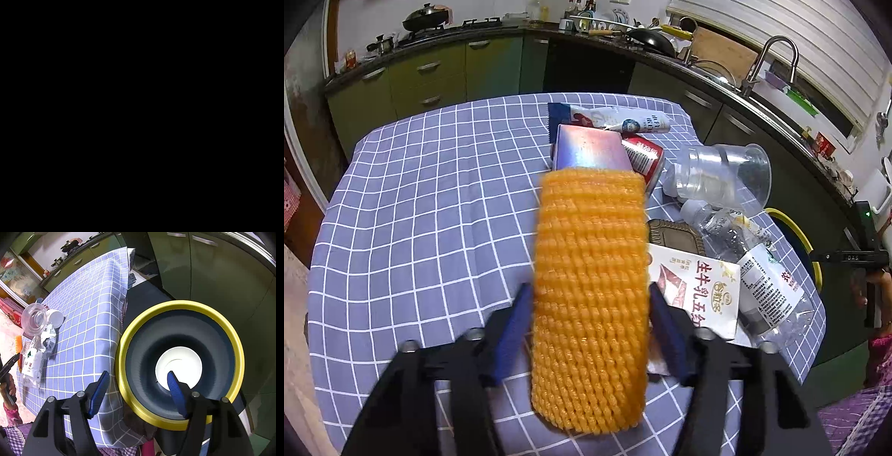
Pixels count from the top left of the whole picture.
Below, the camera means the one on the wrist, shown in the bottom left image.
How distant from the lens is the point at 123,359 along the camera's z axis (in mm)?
191

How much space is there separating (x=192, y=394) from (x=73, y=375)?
0.572ft

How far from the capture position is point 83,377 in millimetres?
146

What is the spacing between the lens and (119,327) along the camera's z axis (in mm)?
204

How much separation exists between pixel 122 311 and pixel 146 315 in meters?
0.060

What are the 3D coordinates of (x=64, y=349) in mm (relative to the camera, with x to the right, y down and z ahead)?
(-152, 10, 187)

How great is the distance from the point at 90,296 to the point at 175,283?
731mm

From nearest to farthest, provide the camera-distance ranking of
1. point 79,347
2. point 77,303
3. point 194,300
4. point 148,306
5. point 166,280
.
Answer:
point 79,347, point 77,303, point 194,300, point 166,280, point 148,306

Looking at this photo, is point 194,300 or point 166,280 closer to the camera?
point 194,300

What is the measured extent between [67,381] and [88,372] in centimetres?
5.8

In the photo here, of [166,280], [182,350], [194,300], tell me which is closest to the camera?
[182,350]

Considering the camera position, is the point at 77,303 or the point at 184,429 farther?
the point at 77,303

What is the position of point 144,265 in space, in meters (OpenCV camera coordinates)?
(0.080, -0.878, 0.981)

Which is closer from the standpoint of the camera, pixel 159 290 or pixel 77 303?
pixel 77 303

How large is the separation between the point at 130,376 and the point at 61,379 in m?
0.136

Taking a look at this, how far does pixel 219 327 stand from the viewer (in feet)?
0.544

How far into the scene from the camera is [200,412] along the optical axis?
0.171ft

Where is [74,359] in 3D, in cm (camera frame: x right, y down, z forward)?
(-11.2, 2.6, 16.7)

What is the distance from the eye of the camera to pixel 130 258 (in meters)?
0.296

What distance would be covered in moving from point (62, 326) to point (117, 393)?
0.208 meters

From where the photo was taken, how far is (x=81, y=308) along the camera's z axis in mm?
220

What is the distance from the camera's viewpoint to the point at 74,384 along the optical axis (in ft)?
0.483

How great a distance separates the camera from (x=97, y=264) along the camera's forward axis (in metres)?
0.313
